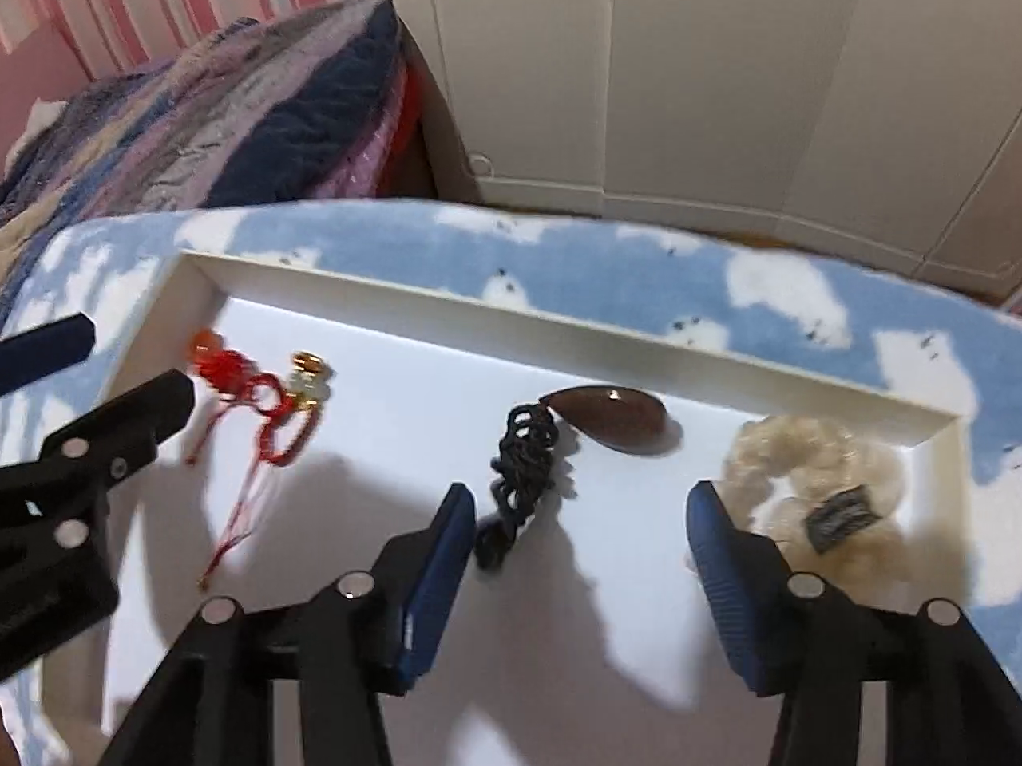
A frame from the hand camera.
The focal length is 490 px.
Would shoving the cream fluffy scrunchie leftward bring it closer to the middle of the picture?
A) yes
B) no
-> A
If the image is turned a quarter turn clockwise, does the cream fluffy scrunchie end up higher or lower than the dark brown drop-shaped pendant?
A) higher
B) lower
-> B
